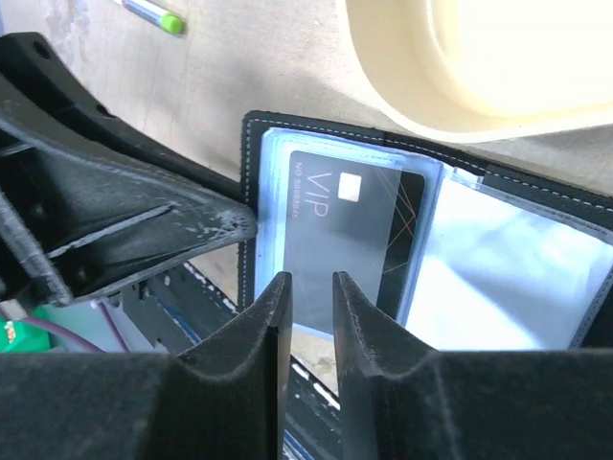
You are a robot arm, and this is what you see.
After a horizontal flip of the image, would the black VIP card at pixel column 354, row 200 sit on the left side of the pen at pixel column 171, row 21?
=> yes
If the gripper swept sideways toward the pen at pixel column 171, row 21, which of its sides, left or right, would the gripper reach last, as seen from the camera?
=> left
